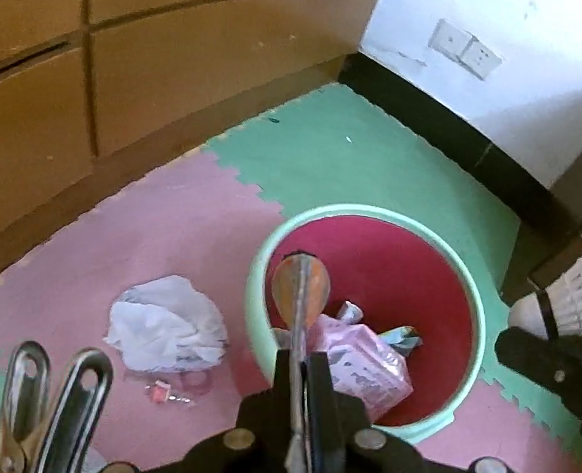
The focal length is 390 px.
Prompt: Tell me the distance between the camera and pixel (x=17, y=82).
Response: 0.317 m

Prompt: In three-dimensional space, how far apart are pixel (x=419, y=254) and pixel (x=481, y=405)?
Response: 0.371 m

Prompt: what is distance of pixel (x=260, y=57) to the camera
Response: 0.678 m

Prompt: Not the pixel distance, the real one: how far is pixel (x=17, y=82) from pixel (x=490, y=214)?
Response: 1.017 m

